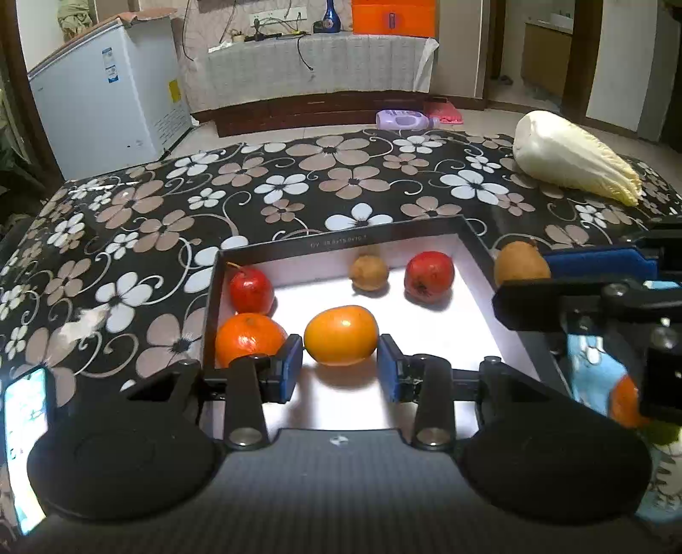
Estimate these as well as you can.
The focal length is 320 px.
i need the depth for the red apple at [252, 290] 197 mm
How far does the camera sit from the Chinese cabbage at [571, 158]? 276 mm
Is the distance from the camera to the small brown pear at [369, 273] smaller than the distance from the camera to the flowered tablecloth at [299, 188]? yep
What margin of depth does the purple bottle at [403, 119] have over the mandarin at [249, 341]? 1275 mm
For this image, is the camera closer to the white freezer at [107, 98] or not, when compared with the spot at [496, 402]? nope
